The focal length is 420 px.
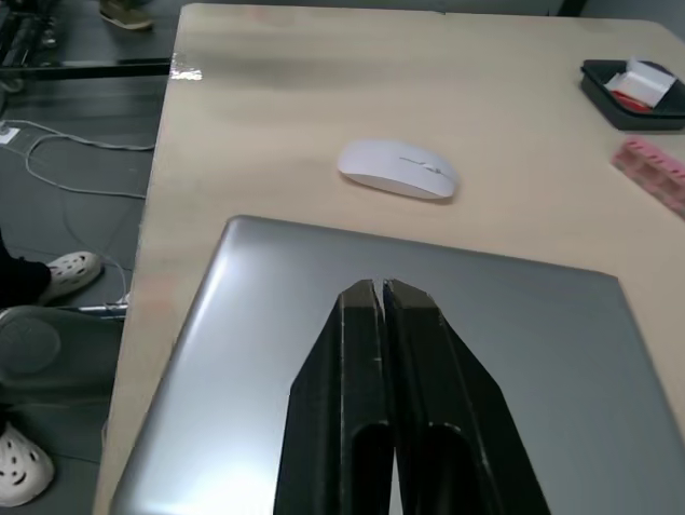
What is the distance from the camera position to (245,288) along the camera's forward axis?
296 millimetres

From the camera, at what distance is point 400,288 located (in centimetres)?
8.6

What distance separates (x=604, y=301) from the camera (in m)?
0.305

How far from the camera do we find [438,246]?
0.338 metres

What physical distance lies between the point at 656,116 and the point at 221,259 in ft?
1.620

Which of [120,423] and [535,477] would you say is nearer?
[535,477]

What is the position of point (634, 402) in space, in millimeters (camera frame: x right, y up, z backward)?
(178, -88, -253)

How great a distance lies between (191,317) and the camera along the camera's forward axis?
275 mm

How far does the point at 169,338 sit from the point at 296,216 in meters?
0.139

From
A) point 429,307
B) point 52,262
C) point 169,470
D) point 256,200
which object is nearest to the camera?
point 429,307

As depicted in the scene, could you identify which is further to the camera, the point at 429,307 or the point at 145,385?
the point at 145,385

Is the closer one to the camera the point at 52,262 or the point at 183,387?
the point at 183,387

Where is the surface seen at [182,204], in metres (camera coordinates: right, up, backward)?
(-0.129, 0.043, -0.342)

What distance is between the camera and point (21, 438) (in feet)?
2.644

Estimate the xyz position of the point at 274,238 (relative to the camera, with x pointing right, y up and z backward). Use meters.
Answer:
(-0.053, 0.015, -0.330)

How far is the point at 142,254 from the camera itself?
0.304 metres

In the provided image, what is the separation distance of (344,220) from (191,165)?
14.7 cm

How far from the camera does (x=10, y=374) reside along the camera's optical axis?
1.374ft

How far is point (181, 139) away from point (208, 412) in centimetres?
26.5

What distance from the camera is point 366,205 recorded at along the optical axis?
36.6 cm

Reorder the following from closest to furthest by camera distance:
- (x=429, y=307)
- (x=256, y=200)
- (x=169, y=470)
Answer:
1. (x=429, y=307)
2. (x=169, y=470)
3. (x=256, y=200)

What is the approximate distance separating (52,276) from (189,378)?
993mm

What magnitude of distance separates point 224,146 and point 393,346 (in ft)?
1.198
